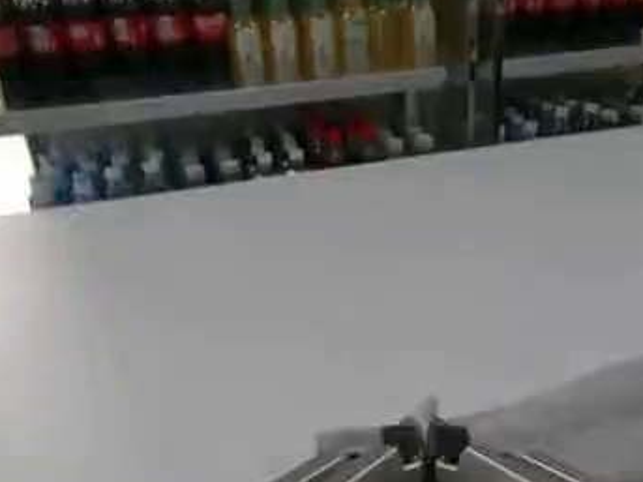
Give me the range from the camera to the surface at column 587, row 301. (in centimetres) About 33 cm.
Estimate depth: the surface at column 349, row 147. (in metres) I'd say 1.35 m.
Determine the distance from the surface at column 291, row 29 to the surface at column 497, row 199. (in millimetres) About 881 mm, straight-line.
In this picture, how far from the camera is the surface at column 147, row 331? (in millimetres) About 348 mm.
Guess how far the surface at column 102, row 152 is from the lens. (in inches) The depth is 55 in.
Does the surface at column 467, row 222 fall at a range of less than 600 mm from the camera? Yep
